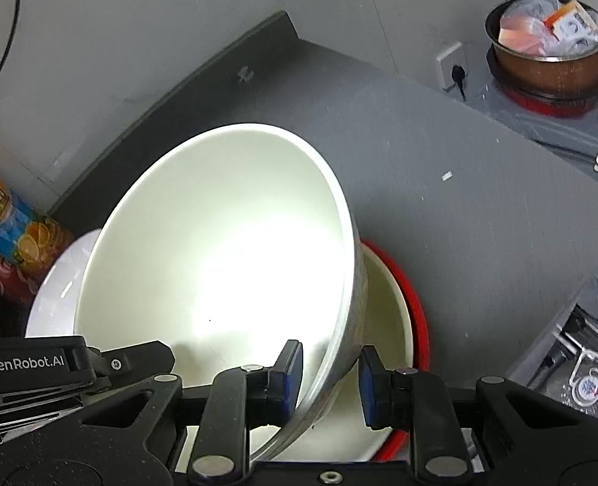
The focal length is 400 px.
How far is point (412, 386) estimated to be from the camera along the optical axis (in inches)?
3.45

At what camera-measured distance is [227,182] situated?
0.584ft

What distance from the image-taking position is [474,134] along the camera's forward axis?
0.316 m

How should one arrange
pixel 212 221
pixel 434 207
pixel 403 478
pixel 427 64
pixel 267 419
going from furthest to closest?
pixel 427 64 > pixel 434 207 > pixel 212 221 > pixel 267 419 > pixel 403 478

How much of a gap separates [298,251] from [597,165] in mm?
552

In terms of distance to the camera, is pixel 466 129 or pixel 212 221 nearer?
pixel 212 221

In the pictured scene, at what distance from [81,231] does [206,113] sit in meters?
0.239

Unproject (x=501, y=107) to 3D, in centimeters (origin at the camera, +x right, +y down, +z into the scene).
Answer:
(35.8, -24.8, 61.3)

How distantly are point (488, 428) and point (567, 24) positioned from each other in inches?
27.28

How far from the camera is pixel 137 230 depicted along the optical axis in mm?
184

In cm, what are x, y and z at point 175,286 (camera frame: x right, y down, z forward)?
(-6.4, 2.2, 19.7)

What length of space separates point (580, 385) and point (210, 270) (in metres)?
0.712

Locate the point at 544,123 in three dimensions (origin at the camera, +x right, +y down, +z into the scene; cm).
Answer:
(41.6, -21.1, 56.2)

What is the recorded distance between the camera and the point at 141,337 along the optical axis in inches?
7.27

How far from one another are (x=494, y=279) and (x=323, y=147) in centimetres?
20.9

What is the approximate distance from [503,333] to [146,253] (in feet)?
0.718

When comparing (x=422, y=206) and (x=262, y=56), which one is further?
(x=262, y=56)

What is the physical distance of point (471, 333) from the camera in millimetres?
237

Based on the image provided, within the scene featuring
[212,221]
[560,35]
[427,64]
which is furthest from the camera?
[427,64]

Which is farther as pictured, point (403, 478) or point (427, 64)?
point (427, 64)

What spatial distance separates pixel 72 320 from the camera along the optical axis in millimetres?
405

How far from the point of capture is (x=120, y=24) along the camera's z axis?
40.4 cm

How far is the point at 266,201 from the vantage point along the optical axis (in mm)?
179
